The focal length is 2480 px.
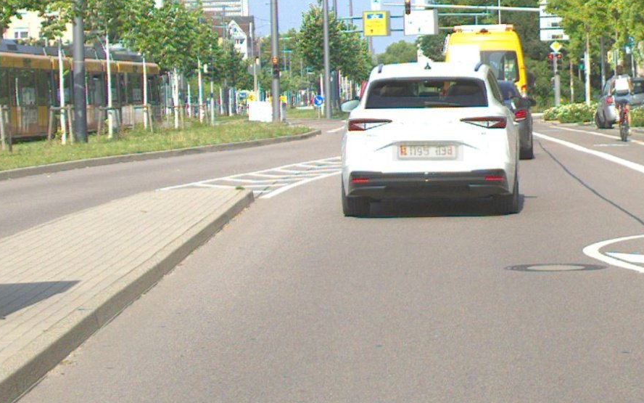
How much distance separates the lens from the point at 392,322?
1549 centimetres

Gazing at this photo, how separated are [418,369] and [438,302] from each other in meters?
3.68

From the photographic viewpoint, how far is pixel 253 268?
20.2 m

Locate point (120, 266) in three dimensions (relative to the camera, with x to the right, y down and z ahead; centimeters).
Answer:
(-152, 49, 1890)

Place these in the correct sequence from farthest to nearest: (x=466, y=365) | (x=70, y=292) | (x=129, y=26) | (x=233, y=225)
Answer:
(x=129, y=26) > (x=233, y=225) > (x=70, y=292) > (x=466, y=365)

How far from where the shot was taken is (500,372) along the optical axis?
42.6 feet

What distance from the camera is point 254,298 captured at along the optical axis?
17.3m

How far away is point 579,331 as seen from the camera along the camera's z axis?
1498cm

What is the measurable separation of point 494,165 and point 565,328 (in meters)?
9.50

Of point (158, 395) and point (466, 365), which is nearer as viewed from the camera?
point (158, 395)

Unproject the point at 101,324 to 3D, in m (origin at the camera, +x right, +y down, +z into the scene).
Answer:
(-1.26, 0.70, 14.41)

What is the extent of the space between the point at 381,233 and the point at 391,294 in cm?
636

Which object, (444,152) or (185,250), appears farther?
(444,152)

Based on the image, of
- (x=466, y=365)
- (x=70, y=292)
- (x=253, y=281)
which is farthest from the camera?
(x=253, y=281)

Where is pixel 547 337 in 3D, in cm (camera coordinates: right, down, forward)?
(133, 79, 1466)

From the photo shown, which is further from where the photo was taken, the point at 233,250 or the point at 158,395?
the point at 233,250

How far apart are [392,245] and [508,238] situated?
4.06 ft

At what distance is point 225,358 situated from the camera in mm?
13703

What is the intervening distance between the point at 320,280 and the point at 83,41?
48.0 meters

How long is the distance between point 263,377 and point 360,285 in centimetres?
543

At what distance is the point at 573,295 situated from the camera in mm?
17286

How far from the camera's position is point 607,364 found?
13387 mm

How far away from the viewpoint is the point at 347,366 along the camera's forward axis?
44.0 feet
